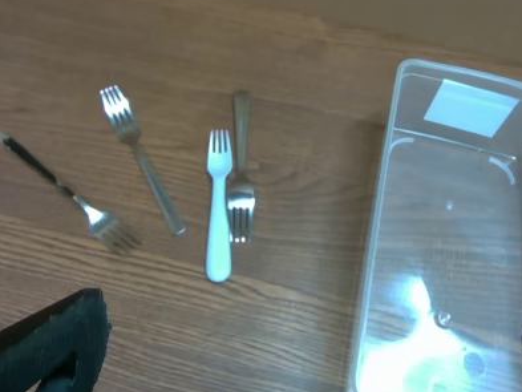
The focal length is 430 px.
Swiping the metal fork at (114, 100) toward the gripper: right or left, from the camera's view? right
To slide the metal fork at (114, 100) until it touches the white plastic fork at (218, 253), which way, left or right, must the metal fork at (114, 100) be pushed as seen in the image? right
